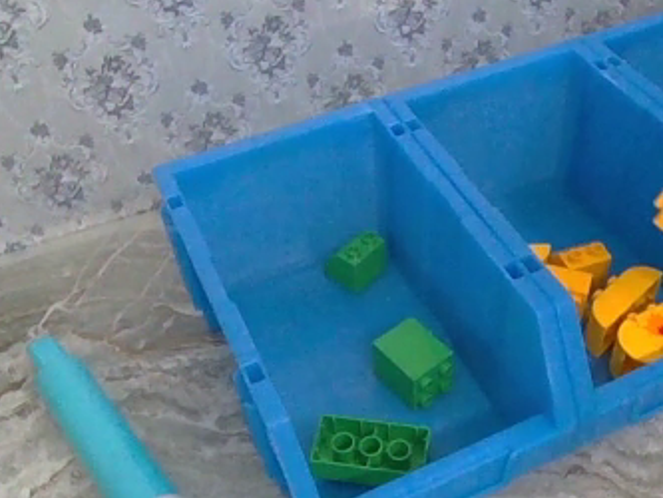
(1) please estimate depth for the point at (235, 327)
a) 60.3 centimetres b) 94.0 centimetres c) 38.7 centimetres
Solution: c
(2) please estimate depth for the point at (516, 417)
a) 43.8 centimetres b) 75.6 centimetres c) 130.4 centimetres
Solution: a
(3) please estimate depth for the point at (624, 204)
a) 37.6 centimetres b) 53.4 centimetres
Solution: b
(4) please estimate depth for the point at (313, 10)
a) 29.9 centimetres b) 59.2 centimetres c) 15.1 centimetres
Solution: b
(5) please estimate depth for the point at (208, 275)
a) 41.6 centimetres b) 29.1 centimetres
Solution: a
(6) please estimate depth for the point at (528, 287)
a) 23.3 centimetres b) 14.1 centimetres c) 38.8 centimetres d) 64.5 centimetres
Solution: c
